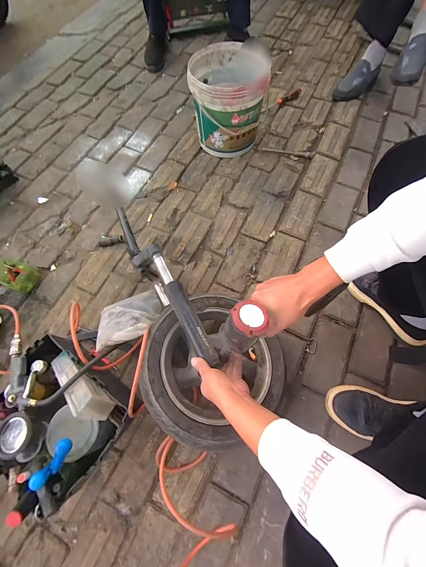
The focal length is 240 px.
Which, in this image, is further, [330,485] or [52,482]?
[52,482]

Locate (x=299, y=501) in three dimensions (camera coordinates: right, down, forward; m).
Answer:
(0.098, 0.248, 0.272)

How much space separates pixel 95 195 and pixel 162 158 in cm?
29.1

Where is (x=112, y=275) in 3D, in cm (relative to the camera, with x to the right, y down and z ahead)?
(-32.3, -2.6, 76.7)

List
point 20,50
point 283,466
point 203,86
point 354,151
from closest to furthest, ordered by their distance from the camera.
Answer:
1. point 283,466
2. point 203,86
3. point 354,151
4. point 20,50

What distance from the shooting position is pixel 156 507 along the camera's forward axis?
1.799 ft

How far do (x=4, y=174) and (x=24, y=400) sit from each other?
800 mm

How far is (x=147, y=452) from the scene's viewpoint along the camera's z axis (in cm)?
58.4

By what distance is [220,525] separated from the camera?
0.53 metres

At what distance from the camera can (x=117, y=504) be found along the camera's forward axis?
55.3 centimetres

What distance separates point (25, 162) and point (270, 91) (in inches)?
41.45

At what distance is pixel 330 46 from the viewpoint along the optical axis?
45.79 inches

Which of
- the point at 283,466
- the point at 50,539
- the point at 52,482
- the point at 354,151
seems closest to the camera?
the point at 283,466

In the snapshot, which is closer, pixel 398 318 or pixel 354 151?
pixel 398 318

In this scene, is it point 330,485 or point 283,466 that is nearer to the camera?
point 330,485

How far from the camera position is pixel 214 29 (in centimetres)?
115.4

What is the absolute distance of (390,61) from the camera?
1052 mm

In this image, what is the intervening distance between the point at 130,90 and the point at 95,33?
0.52m

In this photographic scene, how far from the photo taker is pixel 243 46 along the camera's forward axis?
0.77m

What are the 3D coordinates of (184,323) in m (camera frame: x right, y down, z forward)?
(-0.065, 0.091, 0.540)

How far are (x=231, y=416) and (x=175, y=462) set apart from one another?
0.32m

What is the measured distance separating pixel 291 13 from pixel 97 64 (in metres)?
1.07

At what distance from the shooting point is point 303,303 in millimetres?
384
